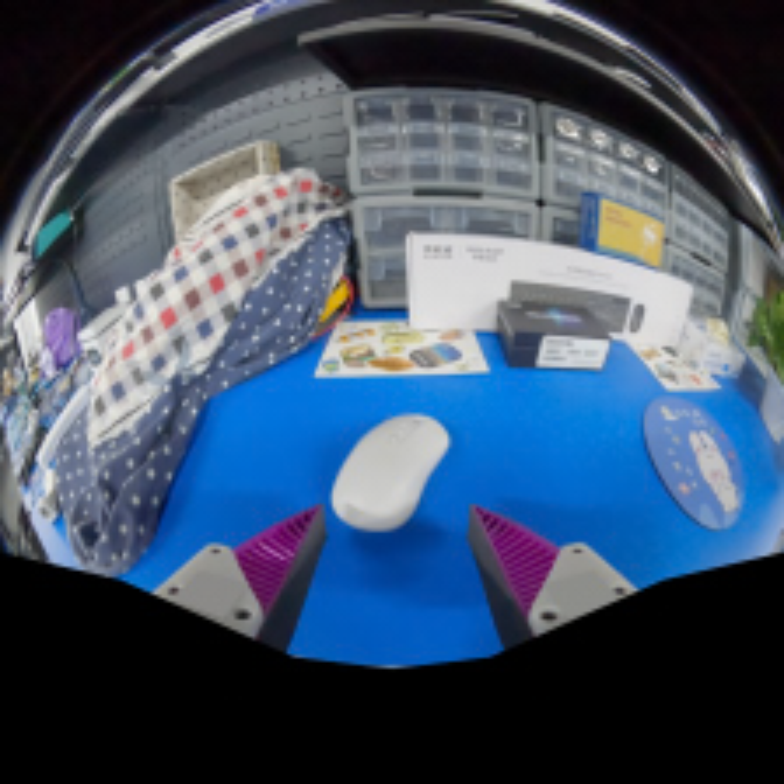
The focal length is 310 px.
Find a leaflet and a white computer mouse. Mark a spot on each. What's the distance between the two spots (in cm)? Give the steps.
Leaflet: at (397, 351), depth ≈ 39.8 cm
White computer mouse: at (390, 470), depth ≈ 21.7 cm
Offset in the image plane ≈ 10.9 cm
Depth offset = 39.8 - 21.7 = 18.1 cm
Straight-line distance = √(offset in the image plane² + depth offset²) = √(10.9² + 18.1²) = 21.1 cm
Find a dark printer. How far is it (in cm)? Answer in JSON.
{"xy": [554, 334], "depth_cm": 32.2}
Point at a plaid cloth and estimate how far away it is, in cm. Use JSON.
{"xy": [194, 334], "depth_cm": 29.6}
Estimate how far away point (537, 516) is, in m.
0.20
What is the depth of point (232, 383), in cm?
35.3
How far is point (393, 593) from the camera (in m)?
0.17
